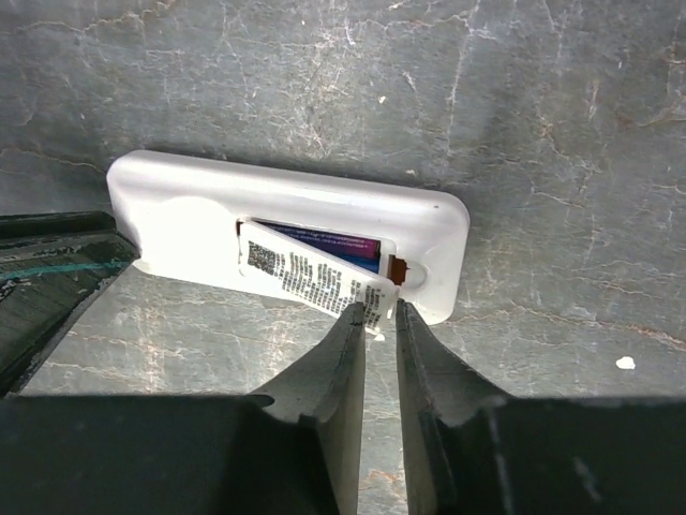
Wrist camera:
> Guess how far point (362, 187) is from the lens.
About 15.9 centimeters from the camera.
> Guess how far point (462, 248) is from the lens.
About 15.7 centimeters from the camera.
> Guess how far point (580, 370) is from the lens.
About 17.8 centimeters from the camera.
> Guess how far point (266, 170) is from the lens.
About 16.6 centimeters from the camera.
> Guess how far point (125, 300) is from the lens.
About 22.5 centimeters from the camera.
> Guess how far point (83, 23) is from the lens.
About 16.8 centimeters from the camera.
